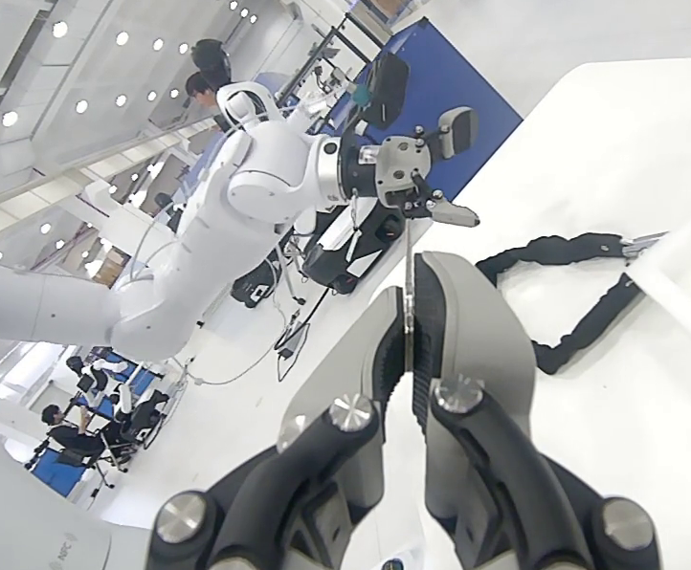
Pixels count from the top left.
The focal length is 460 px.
Depth-wise, how much farther is the spot at pixel (178, 75) than the spot at pixel (474, 346)?
Answer: Approximately 617.8 cm.
Where along the depth axis is the spot at pixel (82, 167), counting from the camera?
Answer: Approximately 590.6 cm.
So how far away from us is the spot at pixel (153, 173) in this picture?
Answer: Approximately 609.5 cm.
What's the distance between the spot at pixel (360, 174) and the spot at pixel (532, 276)?
Answer: Approximately 24.0 cm.
What's the range from the camera to the spot at pixel (536, 280)?
Answer: Approximately 52.5 cm.
